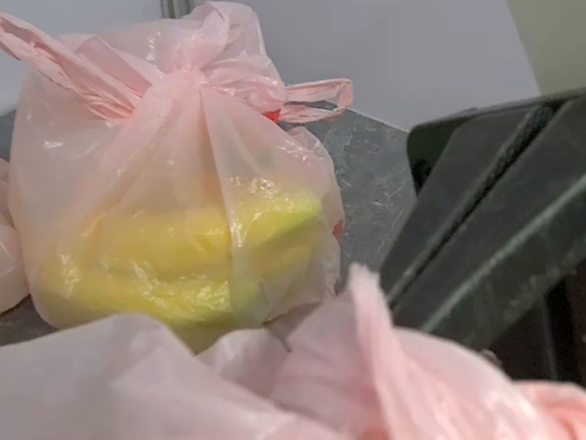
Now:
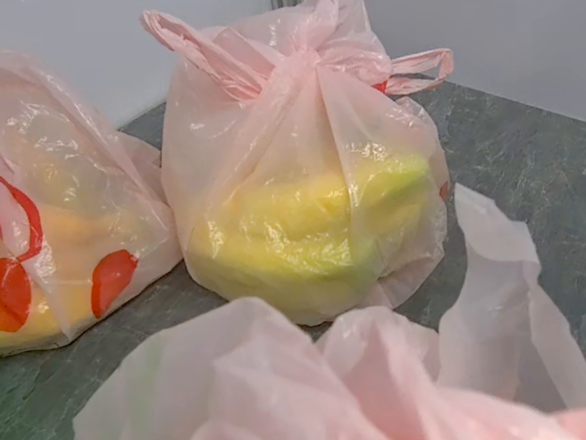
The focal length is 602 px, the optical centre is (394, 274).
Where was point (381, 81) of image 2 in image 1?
[274, 109]
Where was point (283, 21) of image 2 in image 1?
[164, 34]
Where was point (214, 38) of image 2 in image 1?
[76, 47]
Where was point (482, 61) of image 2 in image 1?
[383, 92]
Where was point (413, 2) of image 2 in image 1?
[314, 24]
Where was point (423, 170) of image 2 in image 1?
[316, 210]
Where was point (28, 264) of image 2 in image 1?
out of view
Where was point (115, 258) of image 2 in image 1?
out of view
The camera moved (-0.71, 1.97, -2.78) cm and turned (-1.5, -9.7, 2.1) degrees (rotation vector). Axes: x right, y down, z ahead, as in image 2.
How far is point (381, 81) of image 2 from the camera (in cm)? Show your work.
Same point in image 1: (274, 109)
Lens distortion: small, but non-square pixels can throw off triangulation
Estimated depth ≈ 47.2 cm
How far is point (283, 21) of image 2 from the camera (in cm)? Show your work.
Same point in image 1: (164, 34)
Lens distortion: small, but non-square pixels can throw off triangulation
Estimated depth ≈ 44.0 cm
